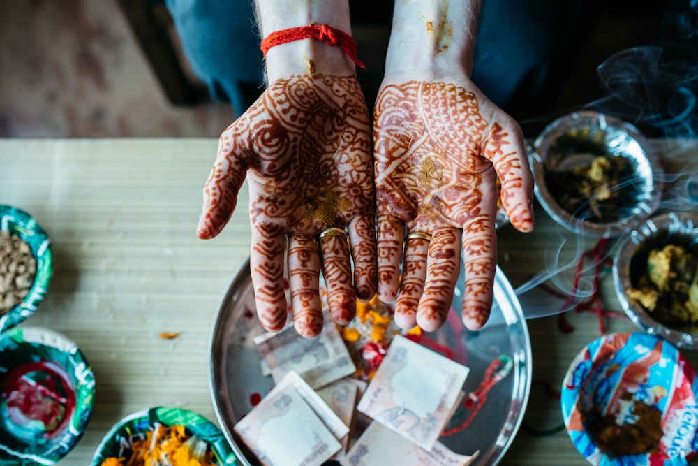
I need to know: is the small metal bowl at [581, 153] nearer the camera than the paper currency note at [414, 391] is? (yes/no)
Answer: no
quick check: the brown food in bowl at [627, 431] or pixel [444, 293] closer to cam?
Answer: pixel [444, 293]
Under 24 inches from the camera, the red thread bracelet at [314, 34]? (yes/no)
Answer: yes
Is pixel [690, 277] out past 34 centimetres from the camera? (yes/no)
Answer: yes
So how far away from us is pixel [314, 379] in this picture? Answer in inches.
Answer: 17.9
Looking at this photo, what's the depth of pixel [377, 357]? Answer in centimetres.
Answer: 46.0
